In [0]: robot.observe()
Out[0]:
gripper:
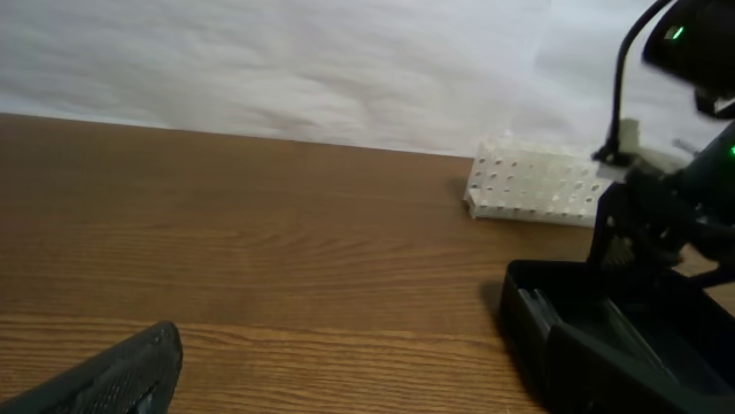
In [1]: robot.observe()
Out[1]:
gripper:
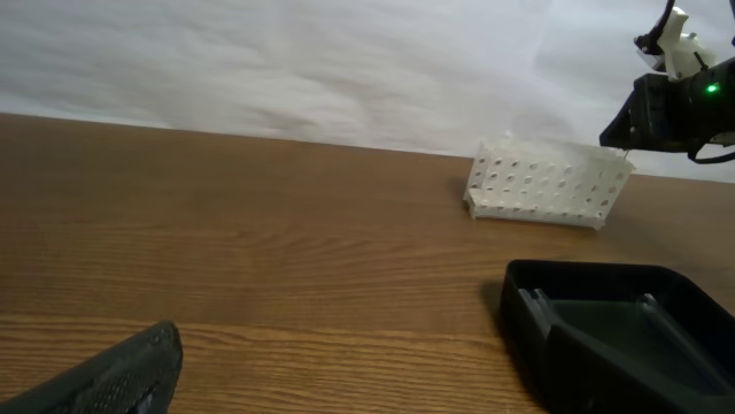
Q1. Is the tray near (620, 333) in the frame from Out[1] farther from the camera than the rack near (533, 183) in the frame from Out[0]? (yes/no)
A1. No

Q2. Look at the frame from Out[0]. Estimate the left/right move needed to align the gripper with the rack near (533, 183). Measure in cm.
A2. right: 20.6

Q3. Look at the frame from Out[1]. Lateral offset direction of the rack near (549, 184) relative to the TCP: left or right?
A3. right

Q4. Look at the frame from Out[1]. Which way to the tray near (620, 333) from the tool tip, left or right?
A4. right

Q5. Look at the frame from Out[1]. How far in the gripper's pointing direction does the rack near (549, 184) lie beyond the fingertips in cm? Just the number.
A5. 36.5

